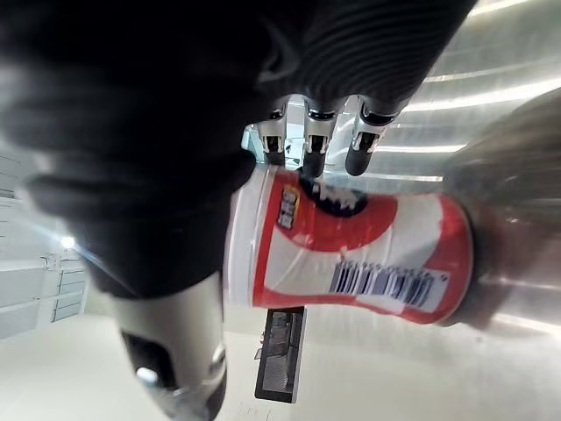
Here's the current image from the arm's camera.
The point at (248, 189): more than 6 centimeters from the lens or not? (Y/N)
Y

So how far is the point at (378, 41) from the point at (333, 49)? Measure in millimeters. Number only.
10

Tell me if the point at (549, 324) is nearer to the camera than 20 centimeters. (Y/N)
Y

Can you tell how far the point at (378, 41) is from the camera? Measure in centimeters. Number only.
6.3

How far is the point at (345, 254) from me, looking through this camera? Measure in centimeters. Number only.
10.8

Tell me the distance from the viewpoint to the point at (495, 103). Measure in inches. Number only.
6.1

